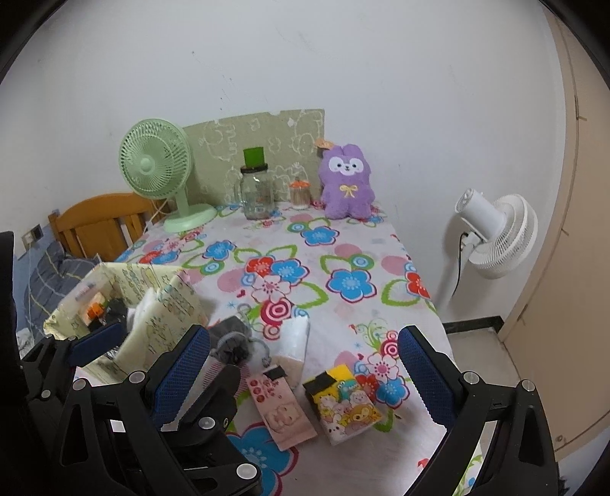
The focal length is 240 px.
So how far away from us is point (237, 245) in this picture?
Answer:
Estimated at 0.50 m.
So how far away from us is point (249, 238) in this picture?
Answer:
Estimated at 0.52 m.
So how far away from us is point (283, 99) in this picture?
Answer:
Estimated at 0.55 m.
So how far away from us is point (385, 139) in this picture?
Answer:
Estimated at 0.59 m.
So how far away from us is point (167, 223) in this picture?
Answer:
Estimated at 0.61 m.
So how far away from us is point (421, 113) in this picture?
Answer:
Estimated at 0.53 m.
